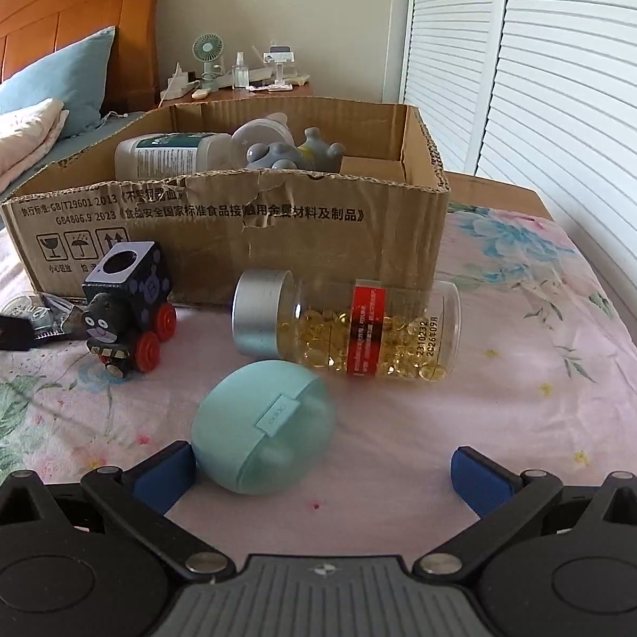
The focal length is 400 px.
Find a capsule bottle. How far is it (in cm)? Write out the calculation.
Location: (354, 329)
Edge pixels: (232, 318), (459, 333)
Span in pixels = sqrt((459 - 232)^2 + (333 - 318)^2) = 227 px
Real span: about 9.2 cm
Depth = focal length * real span / span in pixels = 400 * 9.2 / 227 = 16.2 cm
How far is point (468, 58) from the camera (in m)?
0.641
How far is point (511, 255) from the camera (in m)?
0.258
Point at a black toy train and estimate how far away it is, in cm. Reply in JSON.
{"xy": [128, 316], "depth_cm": 16.1}
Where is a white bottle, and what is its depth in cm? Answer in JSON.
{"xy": [168, 151], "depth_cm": 25.2}
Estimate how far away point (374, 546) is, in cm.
12.8
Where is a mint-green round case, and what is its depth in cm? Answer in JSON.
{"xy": [264, 425], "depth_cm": 12.0}
